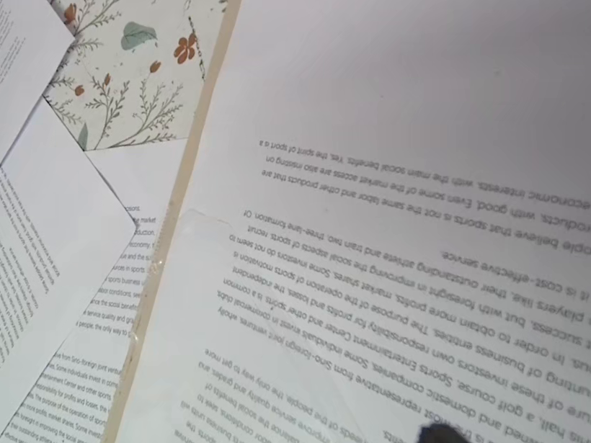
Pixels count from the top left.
Prompt: Point <527, 86> closer than point <175, 13>? True or false?
Response: True.

Prompt: Looking at this photo, what's the depth of point <109, 117>?
Response: Roughly 28.3 cm.

Prompt: Where along the depth axis is point <448, 224>, counting from the camera?
Response: Roughly 19.2 cm.

Prompt: Tell me how far into the scene point <326, 89> sits, measured from the camera.
Response: Roughly 22.1 cm.

Prompt: how far is point <109, 117> from point <109, 233> in real life
Response: Roughly 7.0 cm.

Prompt: From this vantage point, how far off is point <109, 233>?
Response: Roughly 26.7 cm.

